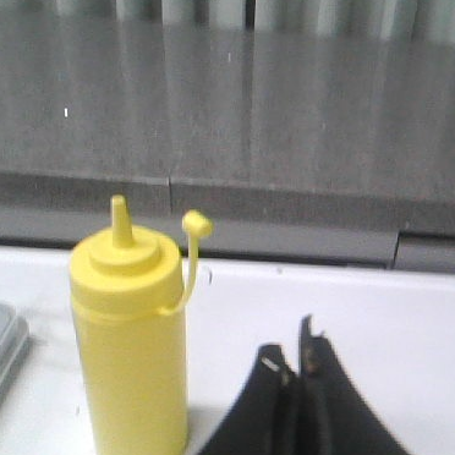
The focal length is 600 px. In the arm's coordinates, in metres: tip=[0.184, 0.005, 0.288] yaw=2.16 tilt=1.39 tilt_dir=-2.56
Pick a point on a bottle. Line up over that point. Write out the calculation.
Bottle: at (131, 354)
Going straight down, the gripper lands: below the image
Gap right in the image ≈ -0.086 m
Gap up in the image ≈ 0.165 m
Image right, in the arm's axes = (cos(yaw), sin(yaw)) = (cos(2.16), sin(2.16)) = (-0.556, 0.831)
Image up, in the arm's axes = (-sin(yaw), cos(yaw)) = (-0.831, -0.556)
Move = gap right × image right + gap up × image up = -0.086 × (-0.556, 0.831) + 0.165 × (-0.831, -0.556) = (-0.089, -0.163) m
New position = tip + move = (0.184, 0.005) + (-0.089, -0.163) = (0.095, -0.158) m
Length of the move = √((-0.089)² + (-0.163)²) = 0.186 m
Lined up before moving (within 0.02 m)? 0.186 ≥ 0.02, so no
